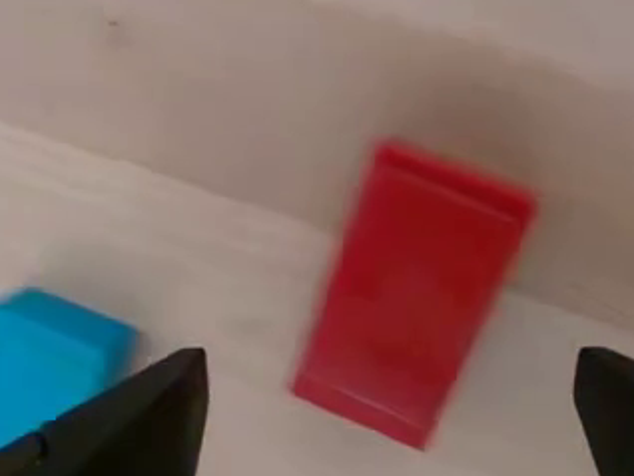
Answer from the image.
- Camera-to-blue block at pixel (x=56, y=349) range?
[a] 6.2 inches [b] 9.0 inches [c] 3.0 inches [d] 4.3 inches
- [a]
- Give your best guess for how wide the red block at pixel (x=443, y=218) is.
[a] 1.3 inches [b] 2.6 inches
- [a]
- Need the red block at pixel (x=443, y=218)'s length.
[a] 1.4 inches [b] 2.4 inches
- [b]
